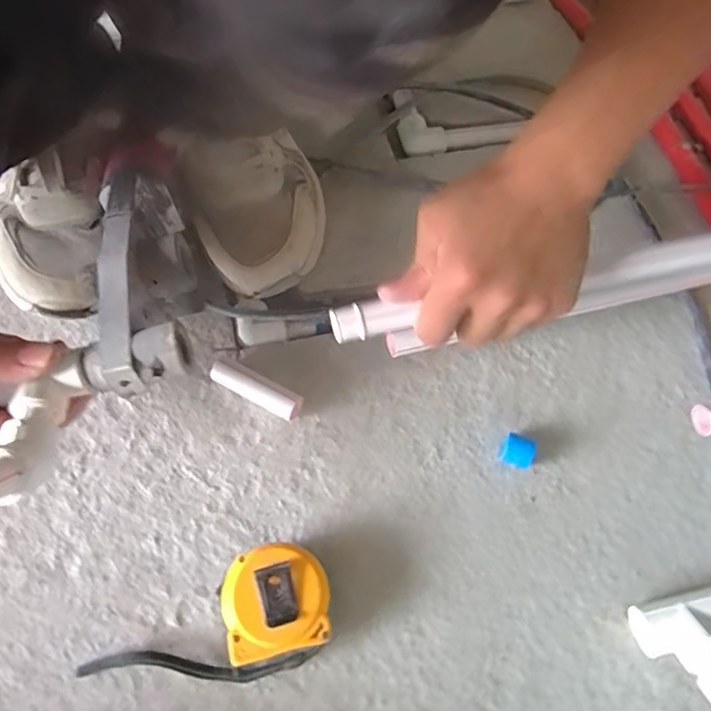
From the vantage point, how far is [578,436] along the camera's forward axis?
1.395 ft

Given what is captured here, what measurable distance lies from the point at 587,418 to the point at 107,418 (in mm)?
369

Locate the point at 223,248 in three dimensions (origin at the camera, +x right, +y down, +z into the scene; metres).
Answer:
(-0.106, -0.086, 0.442)

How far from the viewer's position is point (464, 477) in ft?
1.336

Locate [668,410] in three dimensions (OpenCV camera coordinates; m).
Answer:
(0.249, 0.043, 0.440)

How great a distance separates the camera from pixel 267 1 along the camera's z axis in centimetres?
14.5

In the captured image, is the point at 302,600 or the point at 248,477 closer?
the point at 302,600

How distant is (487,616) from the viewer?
36.6 centimetres

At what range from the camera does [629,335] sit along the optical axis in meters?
0.467

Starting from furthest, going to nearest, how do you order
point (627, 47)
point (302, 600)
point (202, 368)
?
1. point (202, 368)
2. point (302, 600)
3. point (627, 47)

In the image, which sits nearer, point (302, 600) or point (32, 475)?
point (32, 475)

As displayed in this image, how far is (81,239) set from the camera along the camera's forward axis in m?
0.427

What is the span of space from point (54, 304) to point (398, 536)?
12.25 inches

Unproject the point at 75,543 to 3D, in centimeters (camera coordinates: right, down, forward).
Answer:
(-19.0, 12.7, 37.5)

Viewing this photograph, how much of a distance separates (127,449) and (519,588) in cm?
29.4

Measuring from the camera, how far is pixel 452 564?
1.245ft

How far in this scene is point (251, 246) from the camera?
0.442 m

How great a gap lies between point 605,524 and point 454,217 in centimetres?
24.8

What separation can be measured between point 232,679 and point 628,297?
371mm

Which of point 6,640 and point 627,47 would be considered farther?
point 6,640

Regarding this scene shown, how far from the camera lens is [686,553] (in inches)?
15.35

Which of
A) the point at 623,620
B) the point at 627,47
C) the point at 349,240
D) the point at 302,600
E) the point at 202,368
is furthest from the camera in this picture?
the point at 349,240

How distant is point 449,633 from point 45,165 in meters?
0.438
